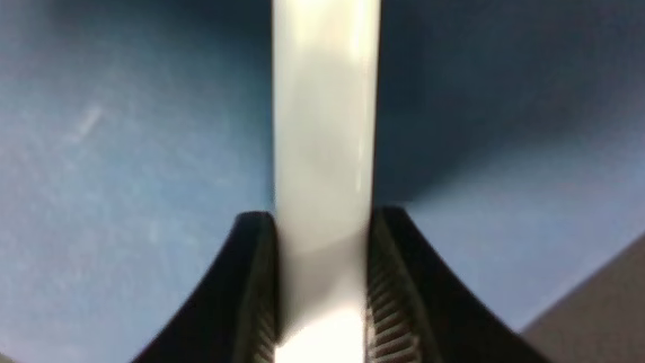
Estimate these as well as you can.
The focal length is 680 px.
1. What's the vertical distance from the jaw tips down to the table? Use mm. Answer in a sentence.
I'd estimate 16 mm.
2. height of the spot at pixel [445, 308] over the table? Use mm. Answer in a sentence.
It's 55 mm up.
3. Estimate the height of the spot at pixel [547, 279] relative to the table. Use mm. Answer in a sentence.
It's 0 mm up.
